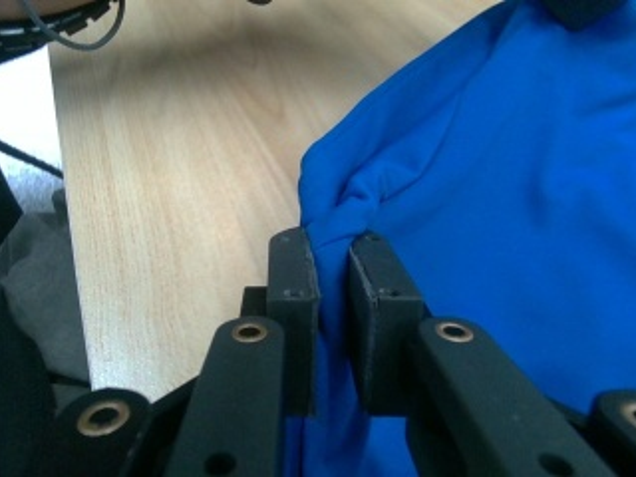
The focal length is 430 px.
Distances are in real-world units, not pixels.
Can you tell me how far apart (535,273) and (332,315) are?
0.230ft

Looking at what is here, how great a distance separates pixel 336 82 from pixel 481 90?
6.9 centimetres

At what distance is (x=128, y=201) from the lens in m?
0.175

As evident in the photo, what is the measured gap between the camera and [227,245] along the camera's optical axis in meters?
0.160

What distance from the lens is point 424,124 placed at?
159 mm

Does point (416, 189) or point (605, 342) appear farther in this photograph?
point (416, 189)

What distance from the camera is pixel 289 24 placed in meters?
0.238

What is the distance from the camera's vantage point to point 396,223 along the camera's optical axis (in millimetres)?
141

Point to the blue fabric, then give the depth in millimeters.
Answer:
(521, 199), 152 millimeters

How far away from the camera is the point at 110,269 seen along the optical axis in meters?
0.157

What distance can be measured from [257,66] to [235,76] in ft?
0.041

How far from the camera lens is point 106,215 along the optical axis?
17.1 cm

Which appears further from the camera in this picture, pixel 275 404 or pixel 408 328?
pixel 408 328

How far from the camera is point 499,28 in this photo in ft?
0.588

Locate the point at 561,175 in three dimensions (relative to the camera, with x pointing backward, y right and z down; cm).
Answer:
(-15.7, 8.5, -2.2)

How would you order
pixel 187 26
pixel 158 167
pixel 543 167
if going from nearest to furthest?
pixel 543 167 < pixel 158 167 < pixel 187 26

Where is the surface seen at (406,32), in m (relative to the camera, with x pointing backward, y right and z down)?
(-0.225, 0.045, -0.106)

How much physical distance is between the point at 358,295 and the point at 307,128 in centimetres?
12.4
